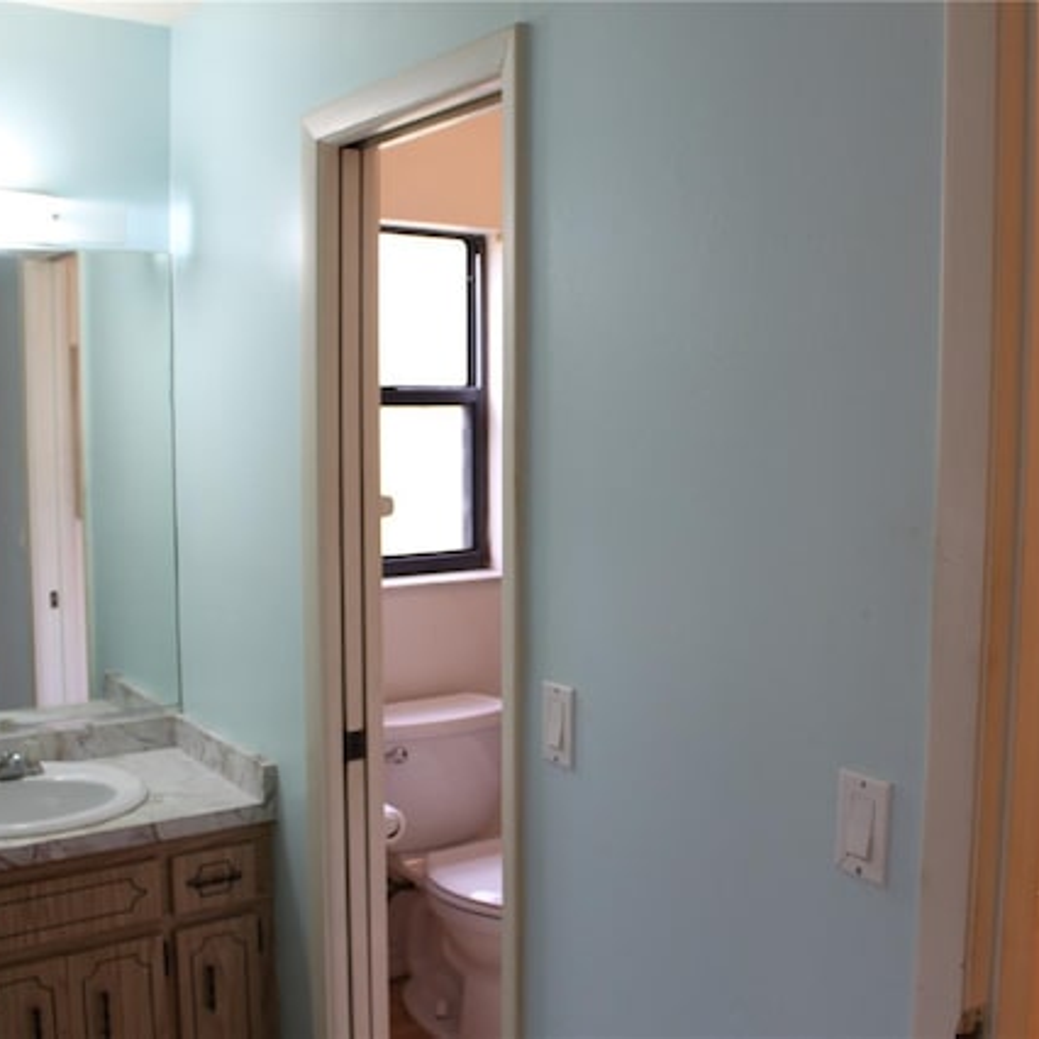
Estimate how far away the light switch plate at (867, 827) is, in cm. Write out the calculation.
Edges: (865, 774), (860, 879)
Real size: about 10.7 cm
Size in the image = sqrt((865 - 860)^2 + (879 - 774)^2) = 105 px
Focal length: about 1260 px
Depth = focal length * real size / size in the image = 1260 * 10.7 / 105 = 128.4 cm
